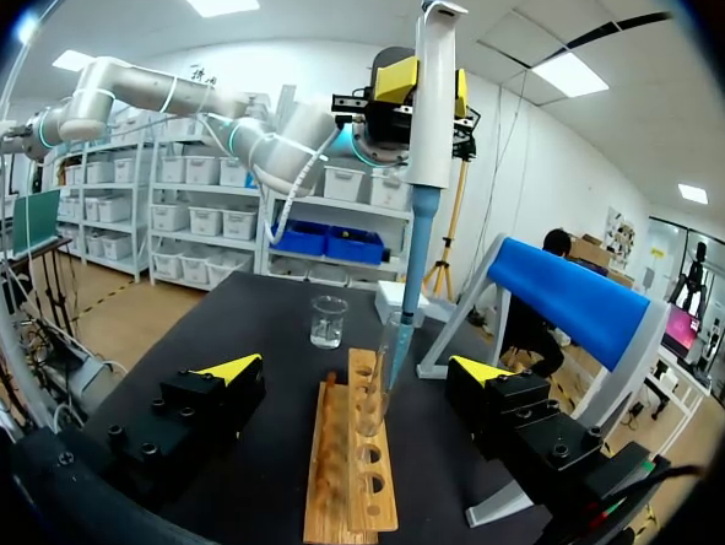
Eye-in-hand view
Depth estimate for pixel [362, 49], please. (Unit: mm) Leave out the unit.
1845
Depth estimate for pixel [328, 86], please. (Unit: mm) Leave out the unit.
1963
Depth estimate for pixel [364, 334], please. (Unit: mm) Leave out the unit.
541
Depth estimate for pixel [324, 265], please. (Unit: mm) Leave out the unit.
2206
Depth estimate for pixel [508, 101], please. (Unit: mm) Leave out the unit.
2055
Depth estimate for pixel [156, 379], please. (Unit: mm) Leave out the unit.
267
